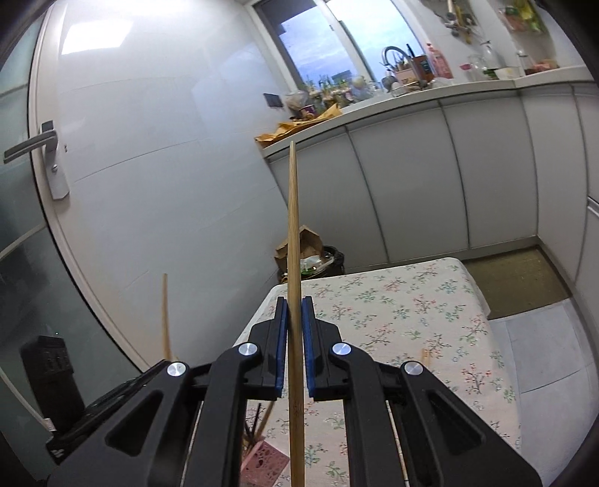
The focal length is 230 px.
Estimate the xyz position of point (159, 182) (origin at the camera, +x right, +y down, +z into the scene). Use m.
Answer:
(-0.397, -0.192, 0.572)

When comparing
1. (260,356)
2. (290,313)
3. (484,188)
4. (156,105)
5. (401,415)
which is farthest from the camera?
(484,188)

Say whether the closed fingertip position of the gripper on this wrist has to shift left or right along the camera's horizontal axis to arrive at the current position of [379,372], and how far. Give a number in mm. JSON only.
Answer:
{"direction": "right", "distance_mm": 28}

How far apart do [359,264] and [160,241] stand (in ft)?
2.904

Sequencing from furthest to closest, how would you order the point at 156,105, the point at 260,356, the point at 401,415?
the point at 156,105, the point at 260,356, the point at 401,415

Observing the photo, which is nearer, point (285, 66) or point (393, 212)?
point (393, 212)

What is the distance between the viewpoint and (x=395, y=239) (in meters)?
0.970

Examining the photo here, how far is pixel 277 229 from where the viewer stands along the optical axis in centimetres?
103.5

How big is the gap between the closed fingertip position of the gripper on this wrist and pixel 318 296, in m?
0.523

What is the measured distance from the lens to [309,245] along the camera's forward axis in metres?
1.024

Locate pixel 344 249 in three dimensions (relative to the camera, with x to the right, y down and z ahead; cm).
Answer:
(24.0, 0.6, 110.4)

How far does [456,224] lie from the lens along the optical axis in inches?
31.95

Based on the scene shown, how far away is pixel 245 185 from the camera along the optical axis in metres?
0.891

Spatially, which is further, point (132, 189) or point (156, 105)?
point (156, 105)

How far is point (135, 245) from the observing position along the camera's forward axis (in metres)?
0.497

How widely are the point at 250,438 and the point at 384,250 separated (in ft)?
3.155

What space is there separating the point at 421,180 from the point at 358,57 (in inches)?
41.77

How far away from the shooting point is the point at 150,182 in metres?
0.549

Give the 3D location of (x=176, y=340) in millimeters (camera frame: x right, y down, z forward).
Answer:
(-332, 258, 549)

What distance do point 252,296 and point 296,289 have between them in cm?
74.1

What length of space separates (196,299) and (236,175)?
0.499 meters

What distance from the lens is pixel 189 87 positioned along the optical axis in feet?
2.216

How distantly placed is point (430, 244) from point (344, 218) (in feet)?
1.367

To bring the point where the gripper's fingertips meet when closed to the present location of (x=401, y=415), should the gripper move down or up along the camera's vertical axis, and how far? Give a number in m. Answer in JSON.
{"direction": "down", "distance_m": 0.019}

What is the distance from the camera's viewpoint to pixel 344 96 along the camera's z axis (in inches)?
48.37

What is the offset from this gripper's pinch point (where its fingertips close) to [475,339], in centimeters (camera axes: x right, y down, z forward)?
(32.2, 12.7, 16.4)

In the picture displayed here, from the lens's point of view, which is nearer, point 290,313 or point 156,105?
point 290,313
